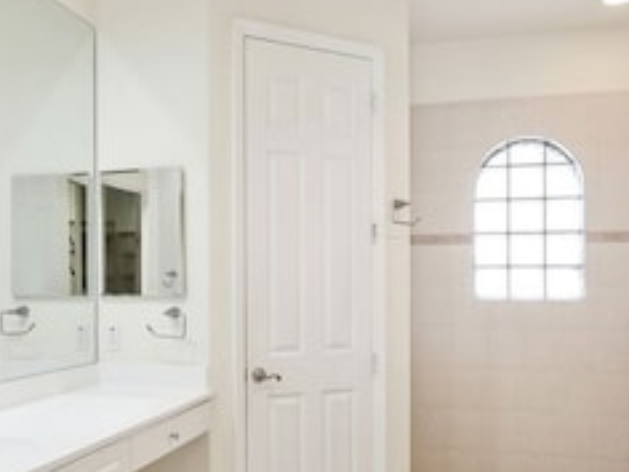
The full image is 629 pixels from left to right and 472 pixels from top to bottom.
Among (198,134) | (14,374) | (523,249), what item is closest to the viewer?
(14,374)

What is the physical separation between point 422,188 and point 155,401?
2162 millimetres

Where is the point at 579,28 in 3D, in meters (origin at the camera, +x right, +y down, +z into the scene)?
(1.37, -1.07, 4.03)

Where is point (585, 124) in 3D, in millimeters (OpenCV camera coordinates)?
(1405, -566, 4002)

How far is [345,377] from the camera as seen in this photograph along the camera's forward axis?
3.13 m

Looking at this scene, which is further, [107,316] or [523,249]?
[523,249]

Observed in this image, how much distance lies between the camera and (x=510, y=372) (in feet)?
12.9

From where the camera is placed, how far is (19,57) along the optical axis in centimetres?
253

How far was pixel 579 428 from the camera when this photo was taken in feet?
12.5

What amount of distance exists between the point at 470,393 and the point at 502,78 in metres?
1.74

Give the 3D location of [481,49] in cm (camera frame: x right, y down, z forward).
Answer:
(89, -100, 415)

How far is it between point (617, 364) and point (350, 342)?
1.55 meters

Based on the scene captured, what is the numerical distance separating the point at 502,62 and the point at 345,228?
157 centimetres

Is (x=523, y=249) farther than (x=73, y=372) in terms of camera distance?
Yes

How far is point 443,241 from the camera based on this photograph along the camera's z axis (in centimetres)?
408

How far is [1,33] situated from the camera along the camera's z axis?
7.98ft

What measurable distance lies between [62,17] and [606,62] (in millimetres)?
2799

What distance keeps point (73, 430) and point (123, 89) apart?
1521 millimetres

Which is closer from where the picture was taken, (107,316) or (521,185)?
(107,316)

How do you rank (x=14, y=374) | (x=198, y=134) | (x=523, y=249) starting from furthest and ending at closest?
(x=523, y=249), (x=198, y=134), (x=14, y=374)

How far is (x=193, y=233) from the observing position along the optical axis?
2857mm

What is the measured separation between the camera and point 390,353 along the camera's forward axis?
10.8ft

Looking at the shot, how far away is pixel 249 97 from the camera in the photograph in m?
2.97
